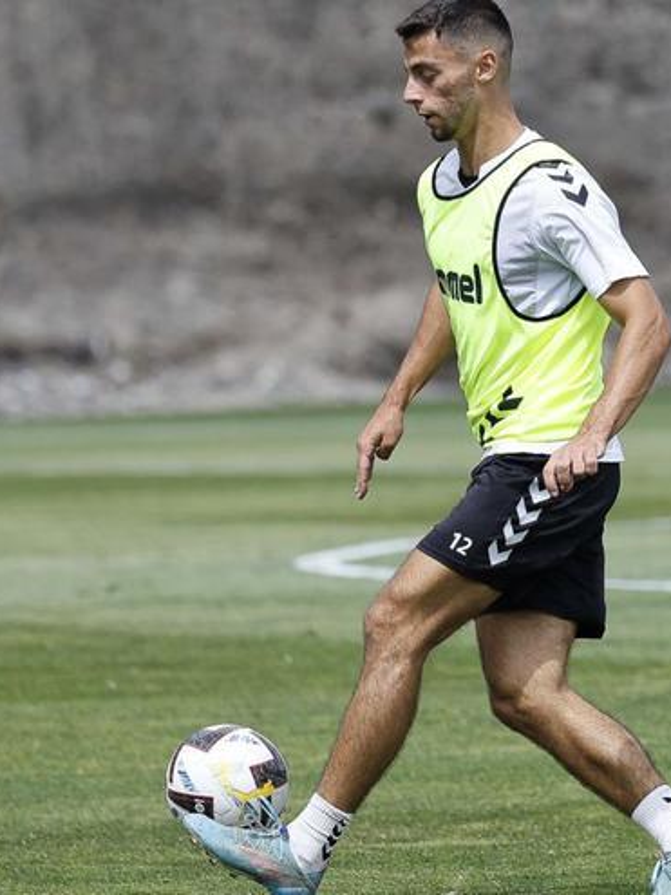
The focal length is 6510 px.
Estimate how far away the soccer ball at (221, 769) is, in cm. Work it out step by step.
Endpoints: (166, 775), (290, 775)
Actual size ~ 29.1 cm
Apparent size = 290 - 166 = 124 px
Distance from the camera = focal length * actual size / apparent size = 6510 * 29.1 / 124 = 1527.8 cm
